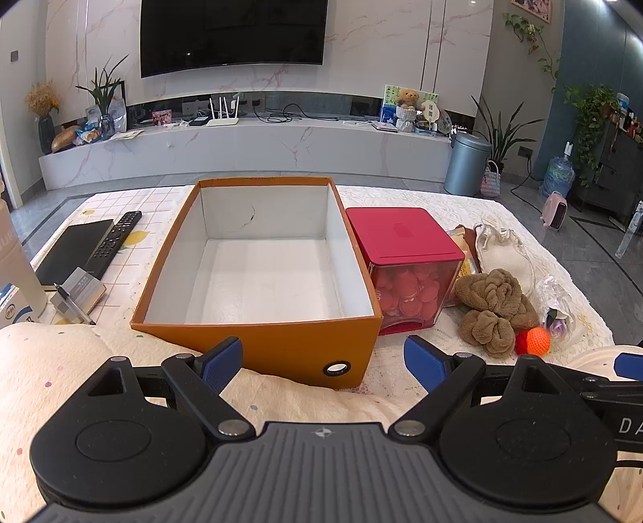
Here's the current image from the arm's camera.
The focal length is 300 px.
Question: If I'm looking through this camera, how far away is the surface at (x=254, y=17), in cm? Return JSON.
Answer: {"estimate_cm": 129.8}

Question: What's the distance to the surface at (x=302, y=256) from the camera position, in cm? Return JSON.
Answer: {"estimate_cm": 49.2}

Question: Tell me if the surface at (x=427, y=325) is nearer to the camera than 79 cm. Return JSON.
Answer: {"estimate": true}

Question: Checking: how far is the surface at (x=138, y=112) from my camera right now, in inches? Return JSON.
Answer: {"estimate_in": 65.8}

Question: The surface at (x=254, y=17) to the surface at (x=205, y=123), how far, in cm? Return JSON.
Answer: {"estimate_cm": 77.3}

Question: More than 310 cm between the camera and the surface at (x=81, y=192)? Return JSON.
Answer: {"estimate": false}

